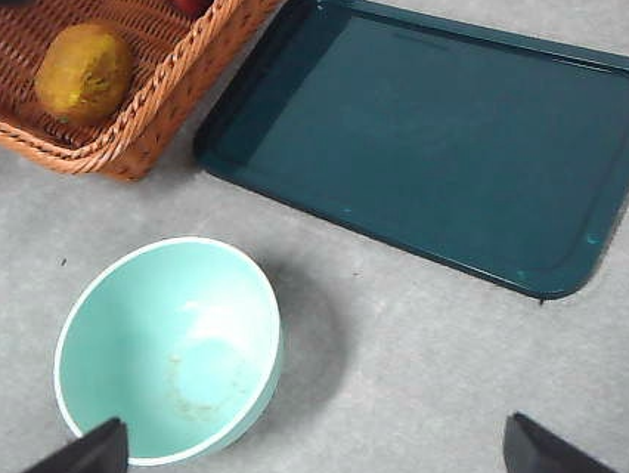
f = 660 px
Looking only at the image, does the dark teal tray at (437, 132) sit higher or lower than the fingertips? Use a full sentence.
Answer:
In the image, the dark teal tray at (437, 132) appears higher than the fingertips.
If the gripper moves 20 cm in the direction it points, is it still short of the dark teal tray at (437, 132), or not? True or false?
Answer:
True
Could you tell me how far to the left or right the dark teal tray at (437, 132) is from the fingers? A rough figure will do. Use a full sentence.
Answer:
The horizontal offset in the image from the tool tip to the dark teal tray at (437, 132) is 3 in right.
